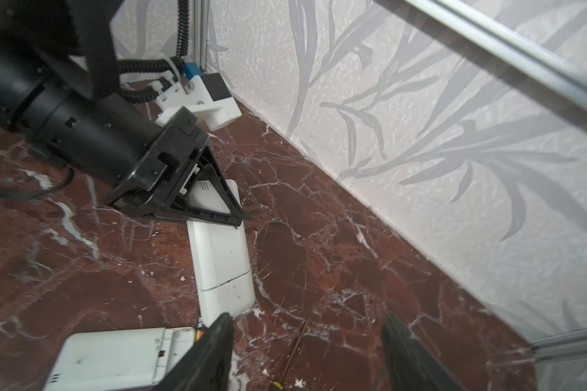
<question>Need the left-right offset of the closed remote at x=222, y=267 wrt the fingertips. (in cm)</question>
<answer>Left 7.7 cm.</answer>
<question>How much more must the gripper move forward for its fingers to be level with the closed remote at x=222, y=267 in cm?</question>
<answer>9.9 cm.</answer>
